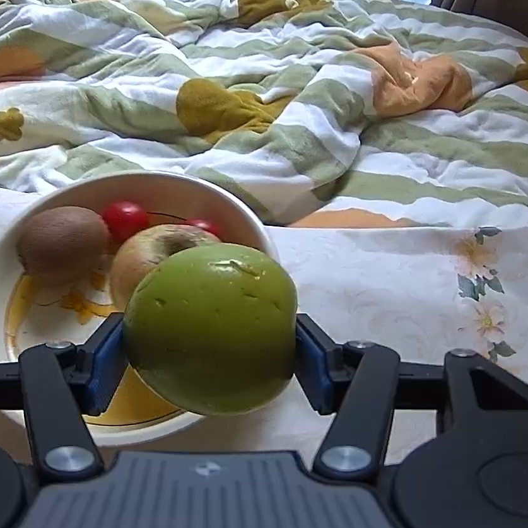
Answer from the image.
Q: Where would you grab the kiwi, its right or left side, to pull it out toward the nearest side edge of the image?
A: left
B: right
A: A: left
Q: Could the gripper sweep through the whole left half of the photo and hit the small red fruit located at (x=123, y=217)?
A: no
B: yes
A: B: yes
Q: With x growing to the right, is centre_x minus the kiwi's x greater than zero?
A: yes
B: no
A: A: yes
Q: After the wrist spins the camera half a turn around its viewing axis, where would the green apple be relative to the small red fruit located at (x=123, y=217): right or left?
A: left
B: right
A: A: left
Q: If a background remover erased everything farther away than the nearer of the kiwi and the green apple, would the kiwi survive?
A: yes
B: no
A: B: no
